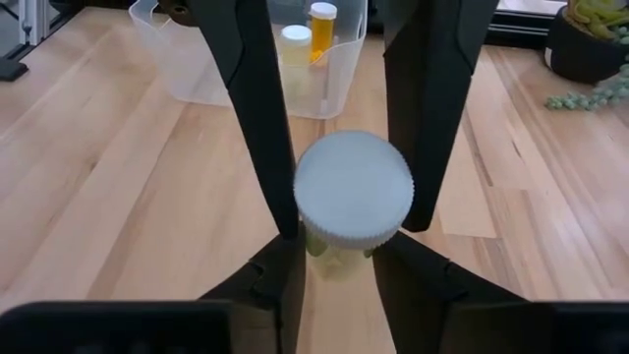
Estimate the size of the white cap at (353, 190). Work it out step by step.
Real size ~ 2.6 cm
Edges: (294, 190), (413, 190)
Size in pixels = 413 - 294 = 119 px
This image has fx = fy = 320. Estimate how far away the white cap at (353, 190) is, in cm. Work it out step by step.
Distance = focal length * real size / size in pixels = 320 * 2.6 / 119 = 7.0 cm
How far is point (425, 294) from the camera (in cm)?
6.8
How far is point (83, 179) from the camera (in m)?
0.246
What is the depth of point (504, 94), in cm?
35.9
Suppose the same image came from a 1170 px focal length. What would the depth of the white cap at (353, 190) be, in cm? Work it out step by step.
Distance = focal length * real size / size in pixels = 1170 * 2.6 / 119 = 25.6 cm
